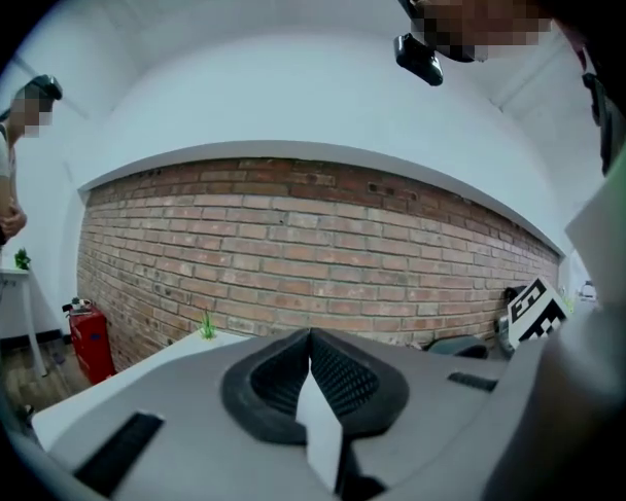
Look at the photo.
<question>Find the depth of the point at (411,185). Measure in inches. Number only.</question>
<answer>22.9</answer>
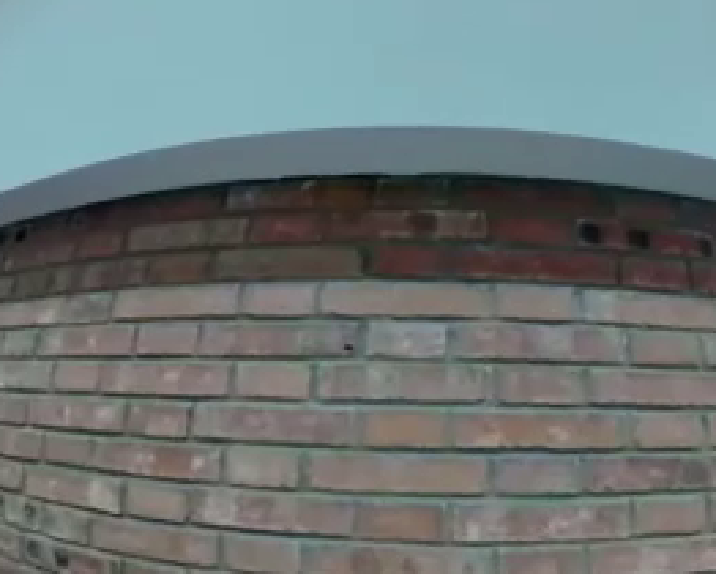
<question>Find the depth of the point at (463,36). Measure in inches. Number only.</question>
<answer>21.0</answer>
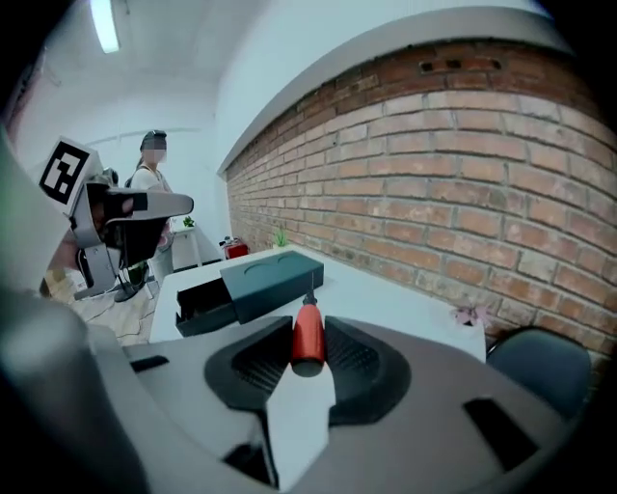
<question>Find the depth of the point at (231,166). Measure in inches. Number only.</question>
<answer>58.3</answer>
